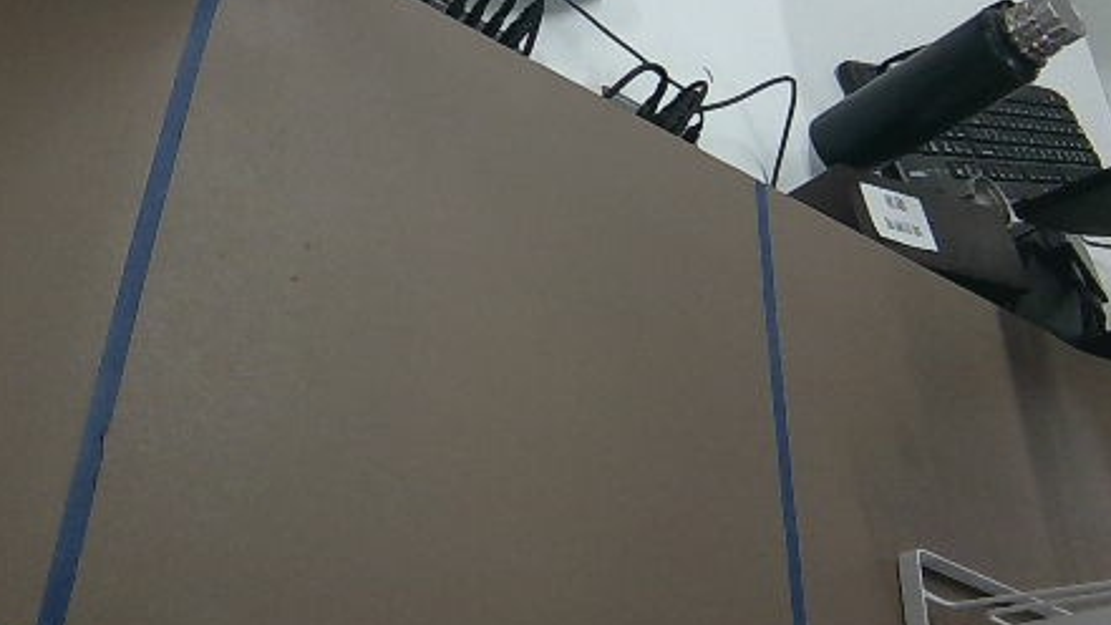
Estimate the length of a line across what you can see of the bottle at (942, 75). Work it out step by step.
Actual span ≈ 6.6 cm
Opposite edges: (925, 46), (966, 116)
Span in pixels = √((966 − 925)² + (116 − 46)²) = 81 px
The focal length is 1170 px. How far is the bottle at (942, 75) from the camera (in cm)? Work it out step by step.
Distance = focal length × actual span / span in pixels = 1170 × 6.6 / 81 = 95.3 cm
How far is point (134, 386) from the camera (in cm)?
47.9
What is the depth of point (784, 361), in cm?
71.9
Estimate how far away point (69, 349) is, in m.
0.471
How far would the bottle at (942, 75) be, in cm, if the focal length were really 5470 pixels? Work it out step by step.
Distance = focal length × actual span / span in pixels = 5470 × 6.6 / 81 = 445.7 cm
